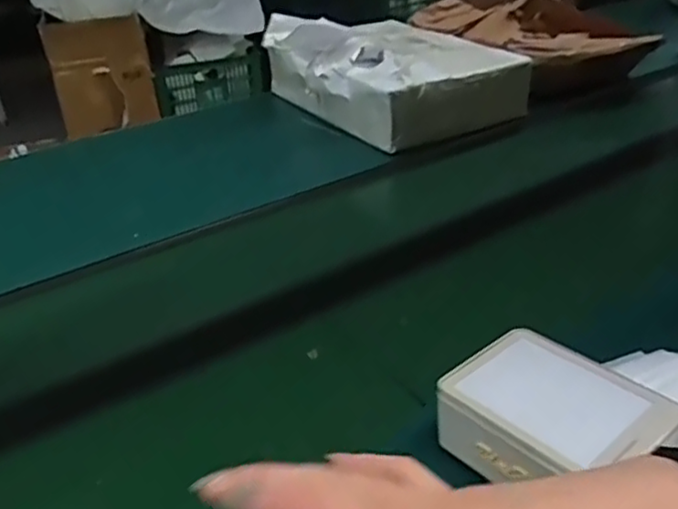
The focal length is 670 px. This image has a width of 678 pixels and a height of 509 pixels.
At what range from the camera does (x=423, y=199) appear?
1.05m

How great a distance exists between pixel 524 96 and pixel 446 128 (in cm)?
14.7

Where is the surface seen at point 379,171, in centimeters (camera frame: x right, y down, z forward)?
(6.0, -12.2, 98.5)

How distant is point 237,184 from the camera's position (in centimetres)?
115.7

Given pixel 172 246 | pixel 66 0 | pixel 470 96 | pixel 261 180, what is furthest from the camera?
pixel 66 0

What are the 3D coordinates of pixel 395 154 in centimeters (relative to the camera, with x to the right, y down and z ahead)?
(8.4, -14.9, 100.6)

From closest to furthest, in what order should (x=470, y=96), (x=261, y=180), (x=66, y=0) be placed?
(x=470, y=96), (x=261, y=180), (x=66, y=0)

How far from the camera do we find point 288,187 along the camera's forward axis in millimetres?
1088

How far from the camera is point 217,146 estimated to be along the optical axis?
1261mm

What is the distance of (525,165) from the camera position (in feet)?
3.67

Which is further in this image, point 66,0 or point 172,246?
point 66,0

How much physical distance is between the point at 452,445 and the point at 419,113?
0.61m

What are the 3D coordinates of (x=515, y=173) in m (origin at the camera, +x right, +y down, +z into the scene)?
(0.293, -0.135, 1.114)

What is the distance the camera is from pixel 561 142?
3.689ft

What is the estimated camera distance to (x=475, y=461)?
47.6 cm

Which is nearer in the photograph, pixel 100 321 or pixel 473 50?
pixel 100 321

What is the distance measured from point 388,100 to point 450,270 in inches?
12.43

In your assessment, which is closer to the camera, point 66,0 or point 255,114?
point 255,114

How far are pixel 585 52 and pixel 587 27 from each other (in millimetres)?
99

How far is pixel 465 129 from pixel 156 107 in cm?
180.8

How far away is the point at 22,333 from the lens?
0.89 m

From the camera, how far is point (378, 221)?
1009 mm

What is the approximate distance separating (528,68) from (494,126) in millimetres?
114
